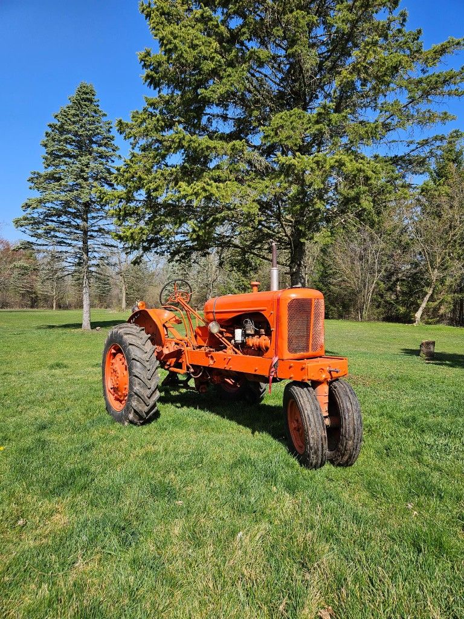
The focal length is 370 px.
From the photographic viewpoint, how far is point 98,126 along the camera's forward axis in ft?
65.3

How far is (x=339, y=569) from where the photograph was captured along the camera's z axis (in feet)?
6.56

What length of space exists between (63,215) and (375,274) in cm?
2278

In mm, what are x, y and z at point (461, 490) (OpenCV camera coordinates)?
(1778, 1403, 2898)

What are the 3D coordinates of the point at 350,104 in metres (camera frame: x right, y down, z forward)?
(2.78, -4.81, 8.78)

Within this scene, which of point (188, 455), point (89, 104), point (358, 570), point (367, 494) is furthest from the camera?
point (89, 104)

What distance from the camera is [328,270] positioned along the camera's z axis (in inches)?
1273

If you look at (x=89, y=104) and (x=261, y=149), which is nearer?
(x=261, y=149)

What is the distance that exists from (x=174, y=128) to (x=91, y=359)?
6.22 meters

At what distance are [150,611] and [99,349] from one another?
11187 mm

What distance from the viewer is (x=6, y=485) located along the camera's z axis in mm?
2891

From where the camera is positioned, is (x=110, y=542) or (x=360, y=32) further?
(x=360, y=32)

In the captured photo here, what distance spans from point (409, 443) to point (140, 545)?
9.63ft

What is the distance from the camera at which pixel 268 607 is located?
177 centimetres

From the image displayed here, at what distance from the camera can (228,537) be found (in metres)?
2.27

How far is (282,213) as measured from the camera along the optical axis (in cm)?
945

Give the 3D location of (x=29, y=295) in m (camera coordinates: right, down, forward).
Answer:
(-27.09, -1.82, 50.09)

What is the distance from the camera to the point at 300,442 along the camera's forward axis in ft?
11.6

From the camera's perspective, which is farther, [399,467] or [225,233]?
[225,233]

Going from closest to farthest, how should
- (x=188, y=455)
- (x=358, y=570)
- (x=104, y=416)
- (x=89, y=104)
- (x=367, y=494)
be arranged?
(x=358, y=570)
(x=367, y=494)
(x=188, y=455)
(x=104, y=416)
(x=89, y=104)

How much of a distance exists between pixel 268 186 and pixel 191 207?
205cm

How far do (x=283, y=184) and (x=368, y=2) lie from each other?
14.5 feet

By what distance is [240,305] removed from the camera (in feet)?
14.5
